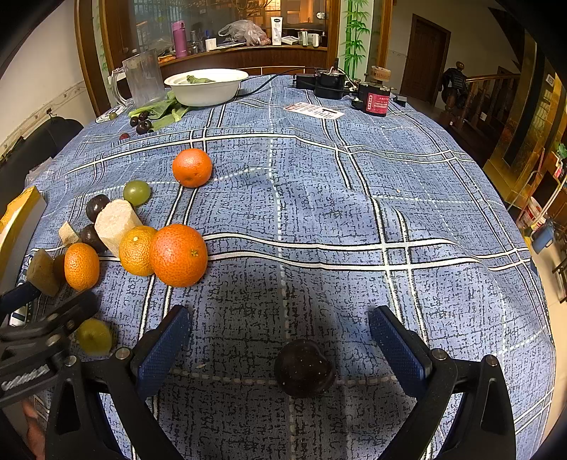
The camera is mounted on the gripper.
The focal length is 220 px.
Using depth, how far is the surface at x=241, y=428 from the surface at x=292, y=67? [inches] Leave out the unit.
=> 45.4
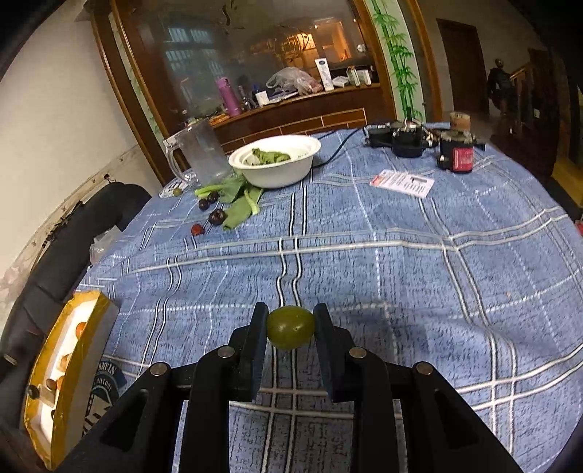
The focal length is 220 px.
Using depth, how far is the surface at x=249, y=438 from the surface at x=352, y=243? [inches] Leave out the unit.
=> 7.0
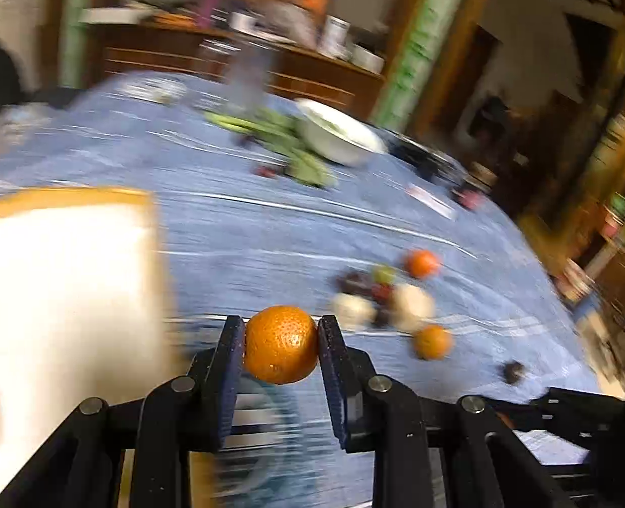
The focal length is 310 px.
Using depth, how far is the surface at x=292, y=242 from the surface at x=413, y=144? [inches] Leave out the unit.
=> 17.8
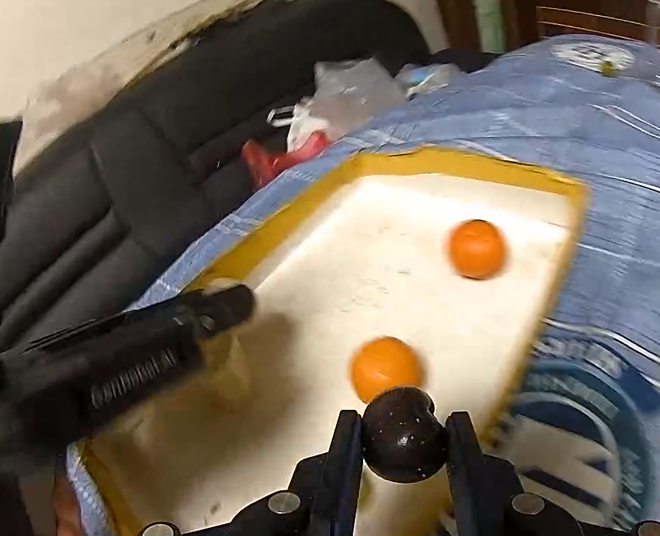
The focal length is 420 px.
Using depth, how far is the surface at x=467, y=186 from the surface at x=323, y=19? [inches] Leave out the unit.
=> 40.5
